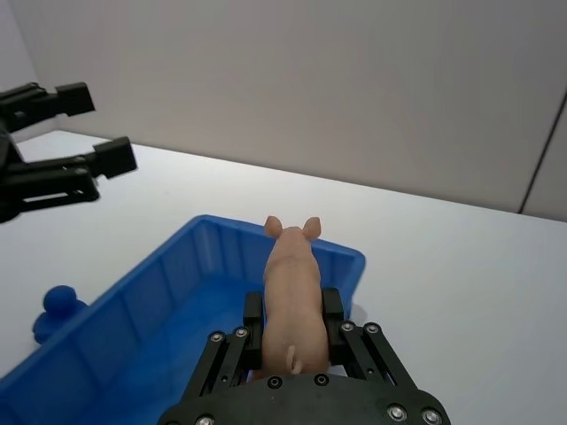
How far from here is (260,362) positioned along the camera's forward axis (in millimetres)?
136

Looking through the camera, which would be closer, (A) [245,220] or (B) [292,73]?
(A) [245,220]

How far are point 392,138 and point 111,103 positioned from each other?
55.6cm

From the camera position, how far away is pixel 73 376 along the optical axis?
0.808ft

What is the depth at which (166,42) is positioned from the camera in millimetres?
581

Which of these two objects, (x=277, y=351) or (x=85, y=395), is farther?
(x=85, y=395)

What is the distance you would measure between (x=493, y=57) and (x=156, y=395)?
0.499 meters

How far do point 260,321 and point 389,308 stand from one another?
23.3 centimetres

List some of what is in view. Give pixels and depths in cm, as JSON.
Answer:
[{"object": "pig", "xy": [292, 280], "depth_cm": 15.5}]

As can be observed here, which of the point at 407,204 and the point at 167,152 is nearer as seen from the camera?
the point at 407,204

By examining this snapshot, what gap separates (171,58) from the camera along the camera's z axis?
1.947 ft

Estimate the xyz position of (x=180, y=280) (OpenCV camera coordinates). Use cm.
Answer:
(-10.0, 6.6, 34.3)

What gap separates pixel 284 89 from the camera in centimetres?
54.0

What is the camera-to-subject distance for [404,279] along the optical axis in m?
0.379

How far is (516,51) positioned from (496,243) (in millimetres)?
226

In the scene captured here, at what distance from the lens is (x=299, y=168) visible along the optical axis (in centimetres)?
59.9

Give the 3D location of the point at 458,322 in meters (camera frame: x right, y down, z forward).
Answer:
(0.167, 0.104, 0.328)

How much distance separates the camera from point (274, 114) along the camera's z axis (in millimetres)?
569
